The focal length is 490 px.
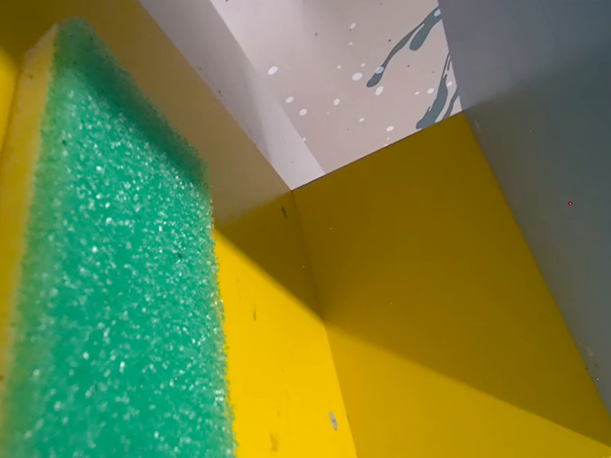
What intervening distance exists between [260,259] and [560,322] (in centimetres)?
15.5

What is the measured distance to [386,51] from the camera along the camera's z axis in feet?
1.94

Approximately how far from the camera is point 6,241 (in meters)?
0.09

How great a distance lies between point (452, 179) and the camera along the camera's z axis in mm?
341

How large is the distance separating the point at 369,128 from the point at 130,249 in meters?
0.59

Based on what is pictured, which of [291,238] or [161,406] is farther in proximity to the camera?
[291,238]

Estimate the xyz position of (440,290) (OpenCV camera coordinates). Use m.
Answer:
(0.074, 0.035, 0.318)

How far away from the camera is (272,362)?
22.4cm

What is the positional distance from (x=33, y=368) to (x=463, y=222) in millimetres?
288

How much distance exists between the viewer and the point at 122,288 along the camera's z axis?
104mm

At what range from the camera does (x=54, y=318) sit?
82 mm

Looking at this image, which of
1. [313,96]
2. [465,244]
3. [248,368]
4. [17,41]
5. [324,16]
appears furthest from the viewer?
[313,96]

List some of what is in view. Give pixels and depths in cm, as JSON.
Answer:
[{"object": "bright green sponge", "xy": [120, 304], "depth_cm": 10.1}]

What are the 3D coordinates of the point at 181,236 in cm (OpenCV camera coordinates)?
(-3.5, 0.2, 13.7)

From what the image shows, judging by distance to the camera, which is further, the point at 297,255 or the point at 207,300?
the point at 297,255

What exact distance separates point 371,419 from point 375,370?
0.088ft

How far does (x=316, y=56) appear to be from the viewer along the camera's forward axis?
1.861 feet

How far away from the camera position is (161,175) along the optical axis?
0.453 feet
